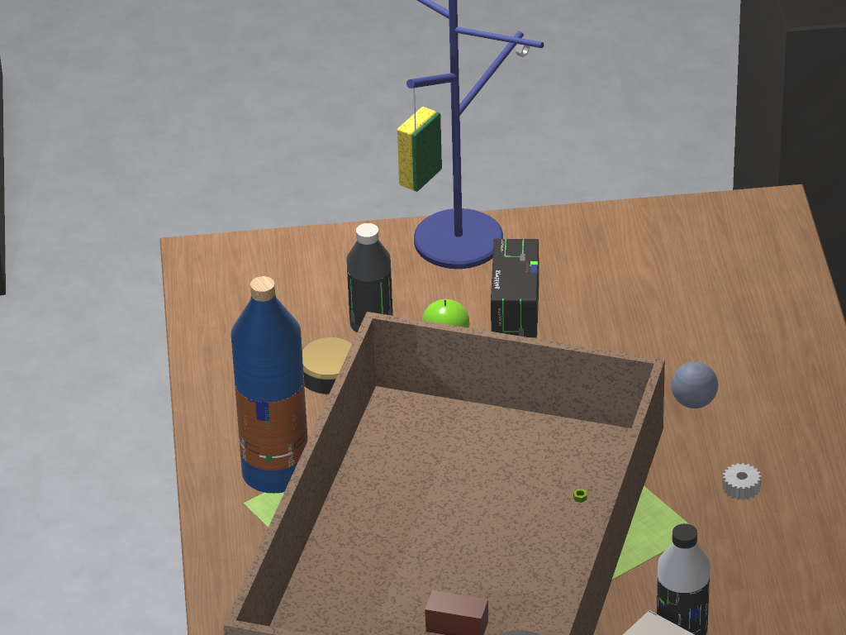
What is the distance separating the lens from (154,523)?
5.63 metres

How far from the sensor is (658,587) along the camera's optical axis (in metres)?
4.13

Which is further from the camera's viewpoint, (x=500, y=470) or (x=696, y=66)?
(x=696, y=66)

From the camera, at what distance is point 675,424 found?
448.8cm

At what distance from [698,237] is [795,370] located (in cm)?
30.9

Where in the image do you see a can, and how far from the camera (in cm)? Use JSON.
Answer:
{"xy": [323, 363], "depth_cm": 454.7}

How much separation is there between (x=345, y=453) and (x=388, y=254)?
0.30 metres

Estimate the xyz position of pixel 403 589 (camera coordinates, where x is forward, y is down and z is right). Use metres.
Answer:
(4.258, 0.338, -0.024)

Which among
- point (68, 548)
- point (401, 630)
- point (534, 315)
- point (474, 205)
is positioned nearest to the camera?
point (401, 630)

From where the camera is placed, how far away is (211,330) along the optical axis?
4.66 meters

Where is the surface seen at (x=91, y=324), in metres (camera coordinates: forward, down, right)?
(6.028, 0.012, -0.584)

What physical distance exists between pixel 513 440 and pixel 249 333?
42.0 centimetres

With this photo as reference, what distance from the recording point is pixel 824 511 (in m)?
4.35

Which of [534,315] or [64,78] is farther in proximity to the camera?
[64,78]

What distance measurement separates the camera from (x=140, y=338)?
599.5 centimetres

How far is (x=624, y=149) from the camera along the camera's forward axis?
6.38 metres

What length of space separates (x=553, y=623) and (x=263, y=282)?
0.55m

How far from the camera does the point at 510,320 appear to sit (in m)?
4.59
